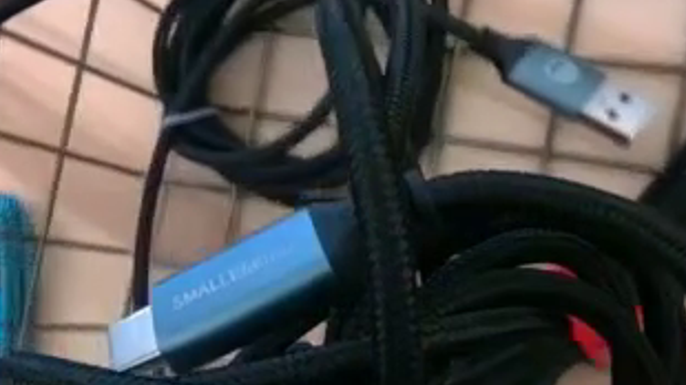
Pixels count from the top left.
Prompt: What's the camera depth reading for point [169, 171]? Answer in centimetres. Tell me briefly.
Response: Estimated at 23.2 centimetres.

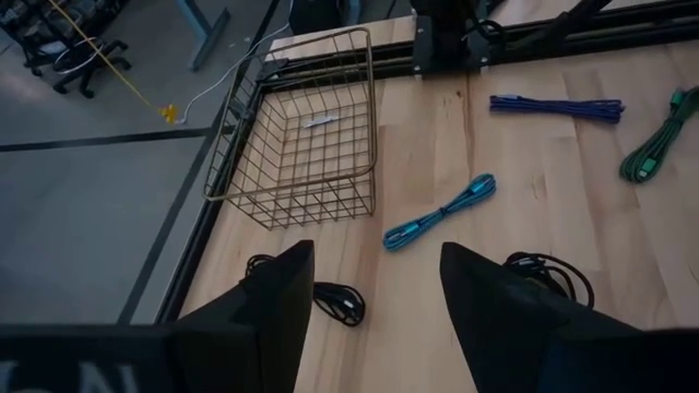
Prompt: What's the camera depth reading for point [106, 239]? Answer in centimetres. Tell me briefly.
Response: Estimated at 194.8 centimetres.

